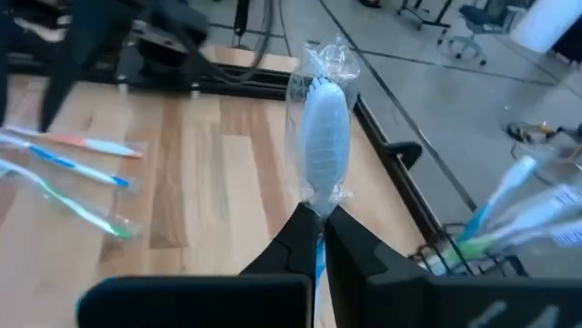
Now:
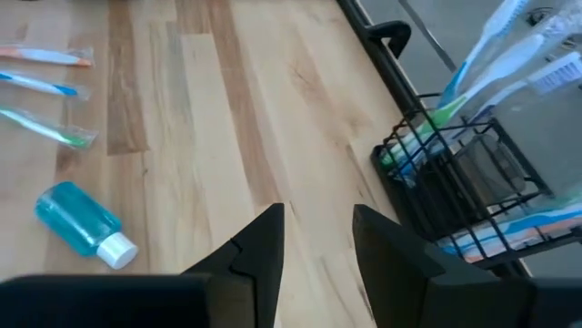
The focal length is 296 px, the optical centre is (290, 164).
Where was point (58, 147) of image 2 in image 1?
[104, 237]
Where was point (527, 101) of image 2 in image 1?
[547, 248]
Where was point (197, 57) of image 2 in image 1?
[236, 158]
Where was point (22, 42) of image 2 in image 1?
[86, 132]
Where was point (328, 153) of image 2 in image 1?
hidden
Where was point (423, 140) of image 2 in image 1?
[449, 266]
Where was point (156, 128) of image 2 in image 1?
[196, 225]
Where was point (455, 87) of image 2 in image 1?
[479, 221]
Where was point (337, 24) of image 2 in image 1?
[357, 136]
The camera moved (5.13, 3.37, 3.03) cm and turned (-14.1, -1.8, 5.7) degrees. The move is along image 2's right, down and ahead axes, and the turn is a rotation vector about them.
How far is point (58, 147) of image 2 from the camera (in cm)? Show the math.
In image 1: (104, 237)
Lens distortion: small
With the camera's turn undone = (104, 237) rotated by (14.1, 1.8, -5.7) degrees = (127, 179)
Disparity in x = 127 - 58 = 69 px
Pixels from centre = 127 - 290 = -163 px
Depth = (focal length · move right - pixels from centre · move ahead) / disparity = (296 · 5.13 - (-163) · 3.03) / 69 = (1518.48 - (-493.89)) / 69 = 2012.37 / 69 = 29.2 cm
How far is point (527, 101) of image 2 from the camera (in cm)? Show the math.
In image 1: (547, 248)
Lens distortion: small
With the camera's turn undone = (547, 248) rotated by (14.1, 1.8, -5.7) degrees = (560, 148)
Disparity in y = 148 - 101 = 47 px
Pixels from centre = 148 - 164 = -16 px
Depth = (focal length · move down - pixels from centre · move ahead) / disparity = (296 · 3.37 - (-16) · 3.03) / 47 = (997.52 - (-48.48)) / 47 = 1046 / 47 = 22.3 cm
